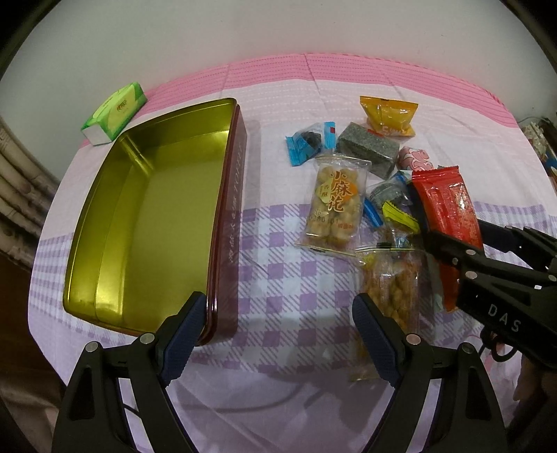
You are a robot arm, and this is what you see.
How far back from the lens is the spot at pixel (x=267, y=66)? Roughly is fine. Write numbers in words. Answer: Thirty-two centimetres
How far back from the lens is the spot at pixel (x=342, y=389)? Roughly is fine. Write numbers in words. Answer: Twelve centimetres
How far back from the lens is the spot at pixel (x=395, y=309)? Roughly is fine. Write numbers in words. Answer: Twelve centimetres
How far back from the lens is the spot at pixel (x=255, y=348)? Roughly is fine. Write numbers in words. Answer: Fourteen centimetres
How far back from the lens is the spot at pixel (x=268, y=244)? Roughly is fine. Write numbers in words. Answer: Eighteen centimetres
